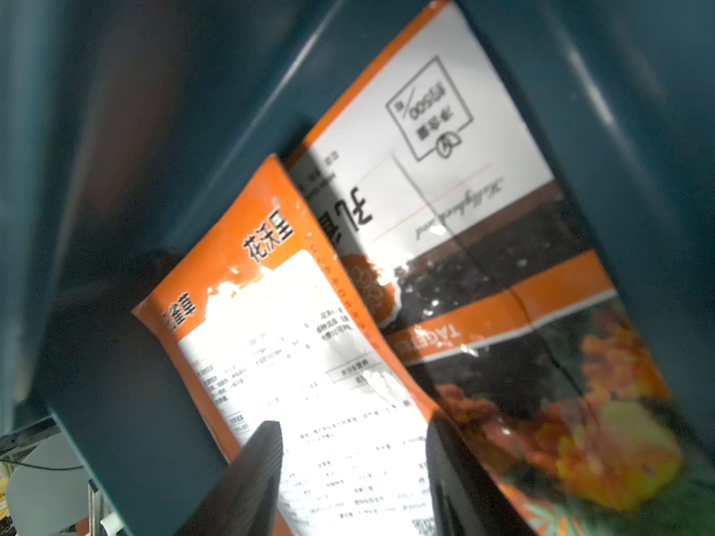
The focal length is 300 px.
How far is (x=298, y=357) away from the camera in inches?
4.39

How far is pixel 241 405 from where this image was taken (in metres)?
0.131

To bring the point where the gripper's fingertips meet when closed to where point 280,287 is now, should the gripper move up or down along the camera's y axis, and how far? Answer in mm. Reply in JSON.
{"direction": "up", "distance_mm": 43}

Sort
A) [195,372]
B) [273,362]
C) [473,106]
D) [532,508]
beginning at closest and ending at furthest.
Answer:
[473,106] < [532,508] < [273,362] < [195,372]

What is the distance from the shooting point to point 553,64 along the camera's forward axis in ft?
0.200

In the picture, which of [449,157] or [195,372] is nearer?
[449,157]

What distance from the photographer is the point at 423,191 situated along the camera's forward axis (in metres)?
0.078

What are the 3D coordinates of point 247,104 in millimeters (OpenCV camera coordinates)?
(-30, -41, 81)

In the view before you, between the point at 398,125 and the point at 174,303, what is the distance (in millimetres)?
116

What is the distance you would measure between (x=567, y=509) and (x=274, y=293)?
105mm

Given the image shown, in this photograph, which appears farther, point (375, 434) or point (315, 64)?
point (375, 434)

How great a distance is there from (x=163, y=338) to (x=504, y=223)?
0.149 metres

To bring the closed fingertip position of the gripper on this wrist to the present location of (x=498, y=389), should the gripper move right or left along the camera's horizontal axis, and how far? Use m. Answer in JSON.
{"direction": "right", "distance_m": 0.041}

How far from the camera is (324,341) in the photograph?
104 mm

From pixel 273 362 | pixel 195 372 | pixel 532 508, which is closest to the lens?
pixel 532 508

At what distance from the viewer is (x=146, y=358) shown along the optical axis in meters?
0.138

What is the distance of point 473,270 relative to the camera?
0.081 meters

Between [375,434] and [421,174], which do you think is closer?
[421,174]

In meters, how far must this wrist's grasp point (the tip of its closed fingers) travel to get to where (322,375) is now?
0.022

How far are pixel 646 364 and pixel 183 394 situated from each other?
17.2 cm

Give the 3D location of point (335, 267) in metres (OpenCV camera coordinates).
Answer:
(-0.007, 0.000, 0.092)

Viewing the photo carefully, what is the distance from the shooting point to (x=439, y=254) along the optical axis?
0.083 meters

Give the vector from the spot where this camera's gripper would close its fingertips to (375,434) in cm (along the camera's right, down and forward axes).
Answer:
(0.7, 0.5, 1.1)

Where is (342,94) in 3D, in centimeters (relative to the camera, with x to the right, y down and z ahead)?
(-0.4, -4.2, 7.8)

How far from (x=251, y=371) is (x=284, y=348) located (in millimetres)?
23

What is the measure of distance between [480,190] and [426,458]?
8.2 cm

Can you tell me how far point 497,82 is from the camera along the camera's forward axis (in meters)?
0.064
